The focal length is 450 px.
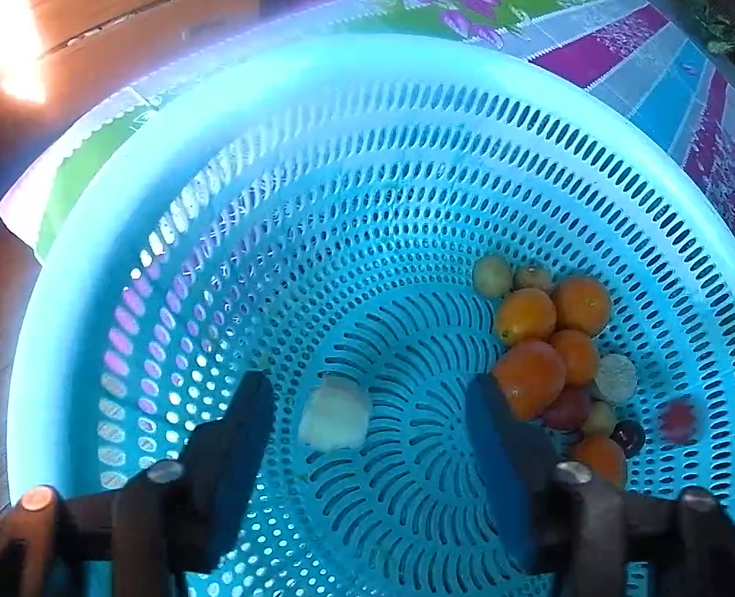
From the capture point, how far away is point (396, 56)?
0.589ft

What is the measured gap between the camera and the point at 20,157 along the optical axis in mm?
696

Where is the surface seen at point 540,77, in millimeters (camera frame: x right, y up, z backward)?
(95, 120, -212)

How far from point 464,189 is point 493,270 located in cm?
5.0

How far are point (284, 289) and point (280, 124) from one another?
8.6 centimetres

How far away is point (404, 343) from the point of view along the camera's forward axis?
0.780 feet

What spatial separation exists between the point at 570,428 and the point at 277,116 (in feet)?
0.71

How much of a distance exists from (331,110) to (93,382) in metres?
0.14

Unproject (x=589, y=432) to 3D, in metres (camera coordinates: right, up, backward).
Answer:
(0.128, -0.079, -0.229)

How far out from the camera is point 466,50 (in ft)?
0.64

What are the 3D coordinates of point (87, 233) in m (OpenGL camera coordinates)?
(-0.073, 0.016, -0.100)

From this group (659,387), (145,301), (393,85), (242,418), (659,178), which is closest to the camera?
(242,418)

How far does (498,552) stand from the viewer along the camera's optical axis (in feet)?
0.66

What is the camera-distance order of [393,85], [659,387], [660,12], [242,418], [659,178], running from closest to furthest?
[242,418] → [393,85] → [659,178] → [659,387] → [660,12]

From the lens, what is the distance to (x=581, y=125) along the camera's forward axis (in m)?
0.23

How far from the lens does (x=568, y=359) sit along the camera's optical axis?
232 mm

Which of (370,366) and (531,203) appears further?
(531,203)

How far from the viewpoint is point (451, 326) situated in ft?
0.82

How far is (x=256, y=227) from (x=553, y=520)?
0.16 m

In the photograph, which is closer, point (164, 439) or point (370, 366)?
point (164, 439)

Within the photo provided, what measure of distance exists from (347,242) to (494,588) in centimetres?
20.3

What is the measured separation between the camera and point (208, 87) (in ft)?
0.44

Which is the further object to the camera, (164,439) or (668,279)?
(668,279)
